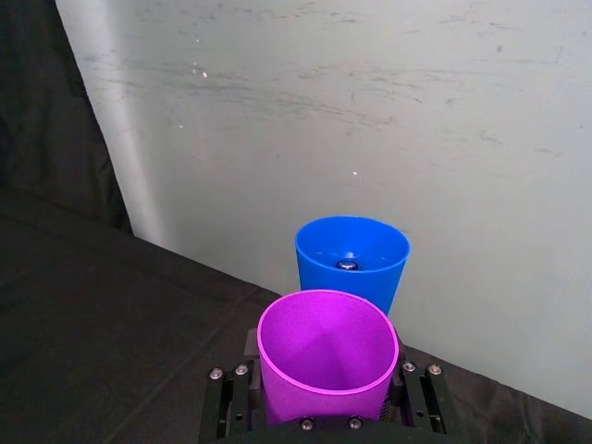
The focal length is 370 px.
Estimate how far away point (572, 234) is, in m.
0.512
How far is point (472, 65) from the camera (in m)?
0.478
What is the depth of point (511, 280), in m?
0.586
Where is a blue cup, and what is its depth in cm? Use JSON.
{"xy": [356, 254], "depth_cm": 23.0}
